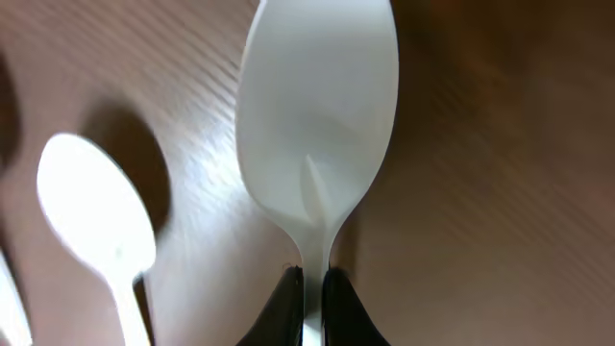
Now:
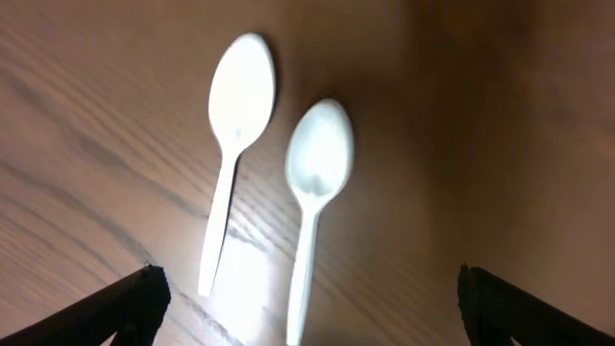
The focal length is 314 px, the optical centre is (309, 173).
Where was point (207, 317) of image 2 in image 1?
out of view
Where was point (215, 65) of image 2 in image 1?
out of view
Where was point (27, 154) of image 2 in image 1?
out of view
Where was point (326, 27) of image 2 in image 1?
out of view
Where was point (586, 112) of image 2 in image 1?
[585, 152]
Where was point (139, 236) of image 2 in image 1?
out of view
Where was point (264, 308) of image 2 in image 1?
out of view
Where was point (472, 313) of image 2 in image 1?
on the gripper
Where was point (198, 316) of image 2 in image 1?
out of view
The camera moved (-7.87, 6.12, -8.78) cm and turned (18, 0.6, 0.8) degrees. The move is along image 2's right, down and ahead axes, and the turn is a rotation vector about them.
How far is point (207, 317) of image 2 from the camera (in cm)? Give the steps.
Same point in image 1: out of view, so can't triangulate
Depth by eye ≈ 21.7 cm
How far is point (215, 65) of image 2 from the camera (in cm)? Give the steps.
Same point in image 1: out of view, so can't triangulate
Depth by eye ≈ 18.8 cm
